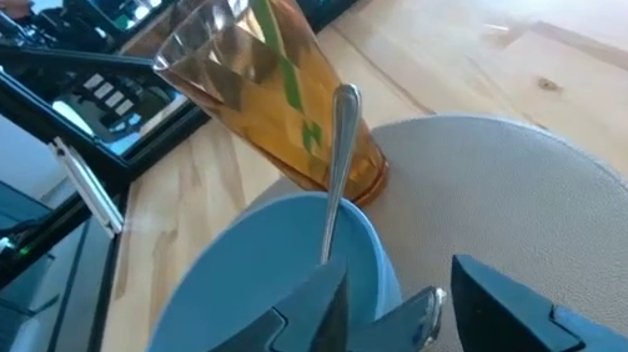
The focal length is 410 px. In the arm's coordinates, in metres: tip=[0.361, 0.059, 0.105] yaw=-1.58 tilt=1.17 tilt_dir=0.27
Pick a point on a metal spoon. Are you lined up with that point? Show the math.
Metal spoon: at (345, 95)
Spot straight below the gripper: (434, 299)
Offset right in the image ~ -0.033 m
Offset up in the image ~ 0.123 m
Image right, in the arm's axes = (cos(yaw), sin(yaw)) = (cos(-1.58), sin(-1.58)) = (-0.009, -1.000)
Image up, in the arm's axes = (-sin(yaw), cos(yaw)) = (1.000, -0.009)
Move = offset right * image right + offset up * image up = -0.033 * (-0.009, -1.000) + 0.123 * (1.000, -0.009) = (0.123, 0.032) m
New position = tip + move = (0.361, 0.059) + (0.123, 0.032) = (0.484, 0.091) m
Distance to move = sqrt(0.123**2 + 0.032**2) = 0.127 m
Lined up (within 0.02 m)? 0.127 >= 0.02, so no
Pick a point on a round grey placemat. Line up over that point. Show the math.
Round grey placemat: at (498, 195)
Spot straight below the gripper: (434, 299)
Offset right in the image ~ 0.009 m
Offset up in the image ~ 0.116 m
Image right, in the arm's axes = (cos(yaw), sin(yaw)) = (cos(-1.58), sin(-1.58)) = (-0.009, -1.000)
Image up, in the arm's axes = (-sin(yaw), cos(yaw)) = (1.000, -0.009)
Move = offset right * image right + offset up * image up = 0.009 * (-0.009, -1.000) + 0.116 * (1.000, -0.009) = (0.116, -0.010) m
New position = tip + move = (0.361, 0.059) + (0.116, -0.010) = (0.477, 0.049) m
Distance to move = sqrt(0.116**2 + (-0.010)**2) = 0.116 m
Lined up before moving (within 0.02 m)? 0.116 >= 0.02, so no
